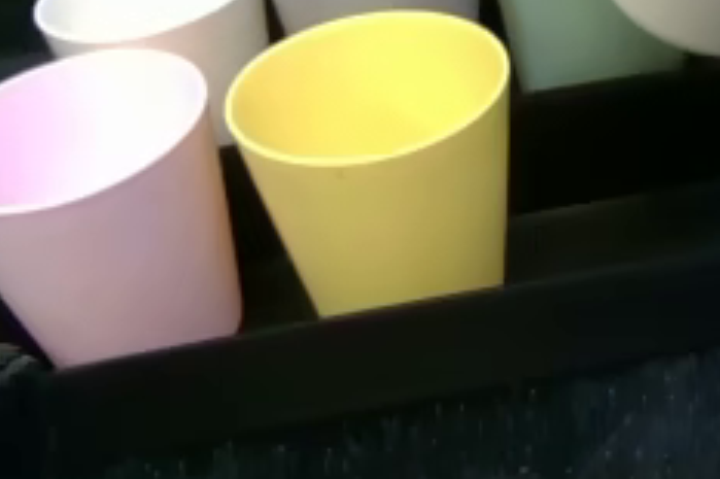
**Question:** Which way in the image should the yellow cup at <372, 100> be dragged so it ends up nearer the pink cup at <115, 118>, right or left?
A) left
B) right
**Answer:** A)

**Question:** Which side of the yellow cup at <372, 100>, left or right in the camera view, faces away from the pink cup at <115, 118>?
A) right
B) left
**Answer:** A)

